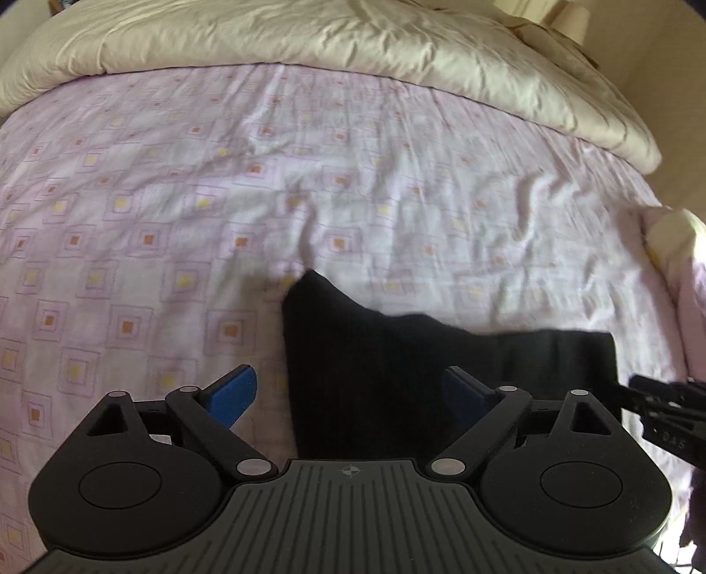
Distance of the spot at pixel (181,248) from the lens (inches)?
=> Around 9.7 in
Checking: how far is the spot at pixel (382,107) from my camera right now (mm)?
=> Around 412 mm
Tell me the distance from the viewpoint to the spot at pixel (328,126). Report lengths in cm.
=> Around 36.0 cm
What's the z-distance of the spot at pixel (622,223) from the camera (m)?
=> Around 0.450 m
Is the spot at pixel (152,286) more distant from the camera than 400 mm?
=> No
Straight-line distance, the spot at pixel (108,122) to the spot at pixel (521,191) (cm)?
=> Around 56.6 cm
